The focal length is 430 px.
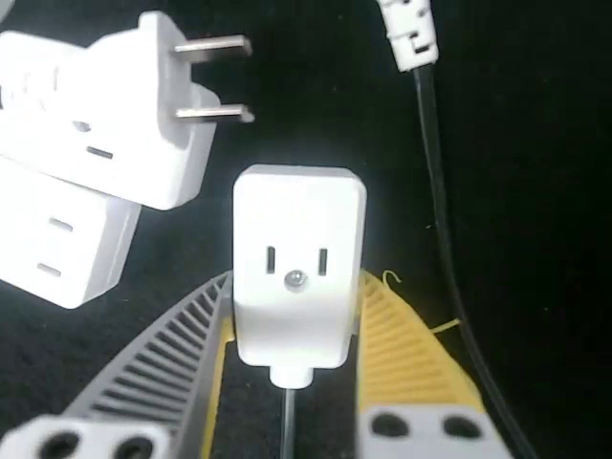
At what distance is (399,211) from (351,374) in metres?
0.052

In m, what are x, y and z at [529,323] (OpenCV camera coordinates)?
(0.067, 0.029, 0.124)

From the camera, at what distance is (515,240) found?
0.120 m

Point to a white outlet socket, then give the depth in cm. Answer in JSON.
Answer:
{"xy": [297, 229], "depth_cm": 10.9}

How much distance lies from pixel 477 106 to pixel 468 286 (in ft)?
0.162

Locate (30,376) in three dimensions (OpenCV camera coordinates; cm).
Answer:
(-8.9, 5.2, 14.7)

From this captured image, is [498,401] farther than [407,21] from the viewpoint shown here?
Yes

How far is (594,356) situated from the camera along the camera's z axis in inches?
4.89

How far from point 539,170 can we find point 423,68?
0.041 metres

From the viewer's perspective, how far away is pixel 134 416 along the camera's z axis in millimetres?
78

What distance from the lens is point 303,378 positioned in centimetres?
12.2

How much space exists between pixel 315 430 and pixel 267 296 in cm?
5.4

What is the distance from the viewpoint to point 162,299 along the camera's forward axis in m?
0.137

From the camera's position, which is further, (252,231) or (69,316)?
(69,316)

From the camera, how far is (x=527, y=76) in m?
0.111

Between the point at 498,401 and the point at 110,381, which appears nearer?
the point at 110,381

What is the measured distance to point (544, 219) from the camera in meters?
0.118

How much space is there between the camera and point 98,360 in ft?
0.470
